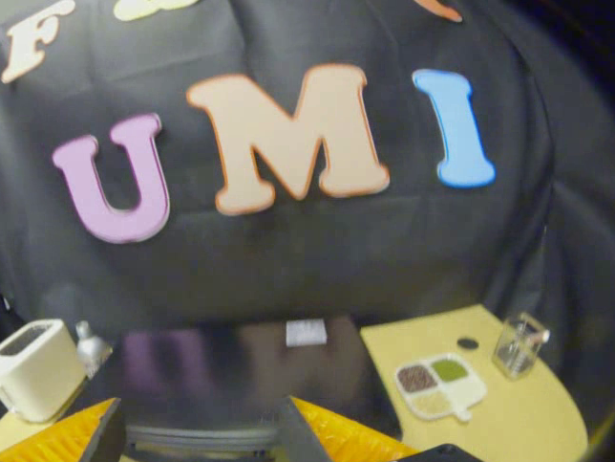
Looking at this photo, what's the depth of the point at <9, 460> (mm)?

35

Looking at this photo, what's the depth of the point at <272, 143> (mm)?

600

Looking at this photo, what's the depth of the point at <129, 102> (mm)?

541

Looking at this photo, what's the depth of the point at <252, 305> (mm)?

669

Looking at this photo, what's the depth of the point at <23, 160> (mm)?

524

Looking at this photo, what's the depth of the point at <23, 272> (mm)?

574

